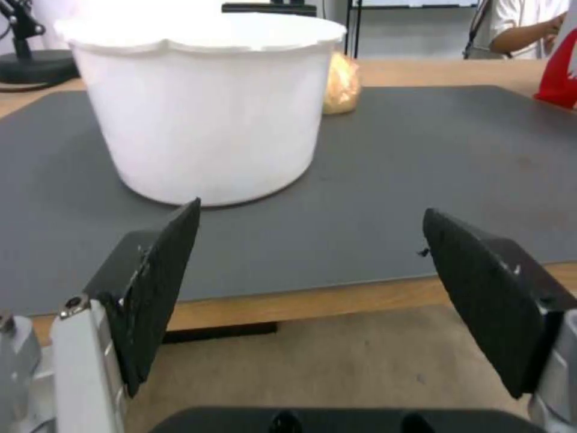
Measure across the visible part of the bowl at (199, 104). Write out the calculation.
True size: about 17.8 cm
Opposite edges: (86, 87), (320, 122)
Apparent size = sqrt((320 - 86)^2 + (122 - 87)^2) = 237 px
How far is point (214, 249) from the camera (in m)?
0.196
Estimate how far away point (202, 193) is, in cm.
22.3
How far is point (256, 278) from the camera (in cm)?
17.9
